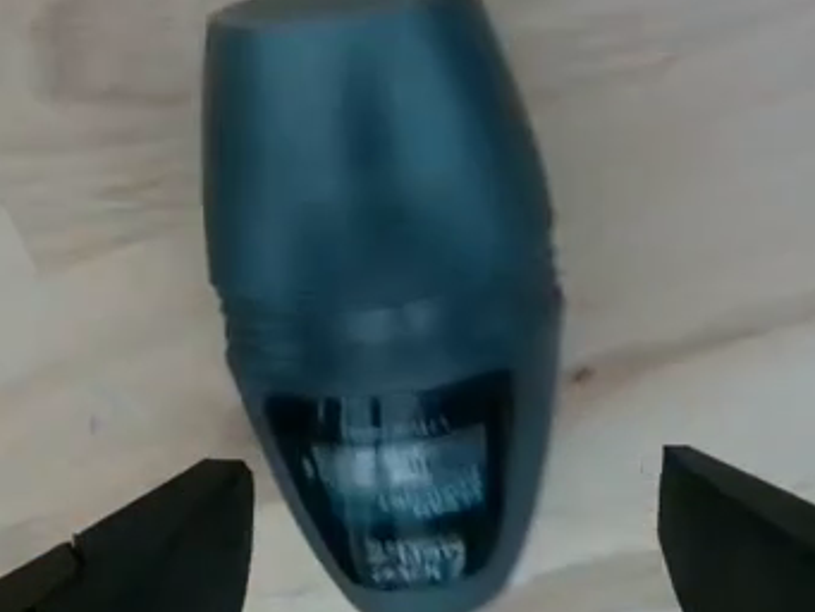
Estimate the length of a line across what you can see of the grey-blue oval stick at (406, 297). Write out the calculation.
Physical span ≈ 5.0 cm
Endpoints: (225, 320), (557, 279)
Span in pixels = √((557 − 225)² + (320 − 279)²) = 335 px
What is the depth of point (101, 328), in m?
0.16
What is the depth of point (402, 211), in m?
0.10
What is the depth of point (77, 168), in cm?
14.1
